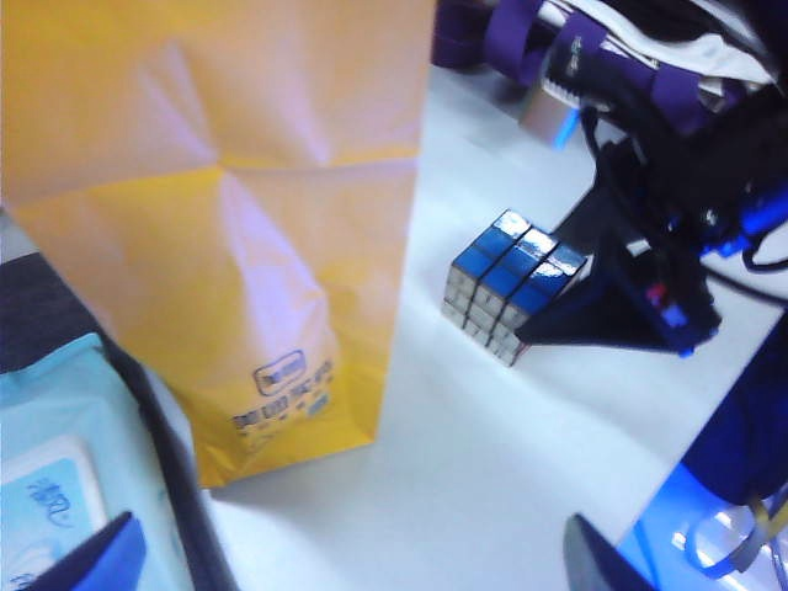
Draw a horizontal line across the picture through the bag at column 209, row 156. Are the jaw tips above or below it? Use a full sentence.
The jaw tips appear below the bag at column 209, row 156 in the picture.

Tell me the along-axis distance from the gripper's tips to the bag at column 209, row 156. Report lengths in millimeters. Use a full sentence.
In the gripper's forward direction, the gap from the tips to the bag at column 209, row 156 measures 58 millimetres.

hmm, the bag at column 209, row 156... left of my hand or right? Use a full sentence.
To grasp the bag at column 209, row 156, the jaws have to slide left.

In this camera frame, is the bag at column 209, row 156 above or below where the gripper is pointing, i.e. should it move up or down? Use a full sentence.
Seen from the hand camera, aiming at the bag at column 209, row 156 calls for a shift up.

